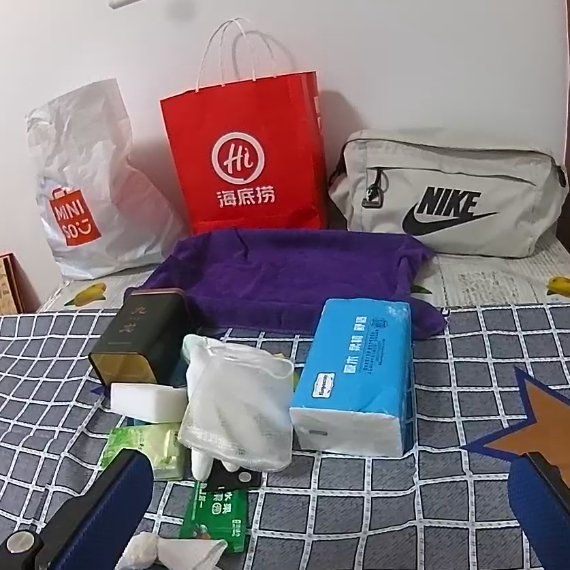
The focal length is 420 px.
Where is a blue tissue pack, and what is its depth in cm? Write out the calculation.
Pixel: (354, 396)
Edge pixels: (300, 378), (409, 378)
Apparent size = 409 - 300 = 109 px
Physical size ≈ 9.1 cm
Depth = focal length * physical size / apparent size = 420 * 9.1 / 109 = 35.1 cm
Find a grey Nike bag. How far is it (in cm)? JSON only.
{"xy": [464, 193], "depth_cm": 56.8}
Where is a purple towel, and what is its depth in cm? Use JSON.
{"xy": [263, 279], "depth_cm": 58.5}
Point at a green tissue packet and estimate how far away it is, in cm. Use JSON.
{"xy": [214, 516], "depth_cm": 30.5}
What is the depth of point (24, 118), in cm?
62.4
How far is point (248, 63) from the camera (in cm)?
60.7
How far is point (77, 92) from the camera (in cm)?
45.3
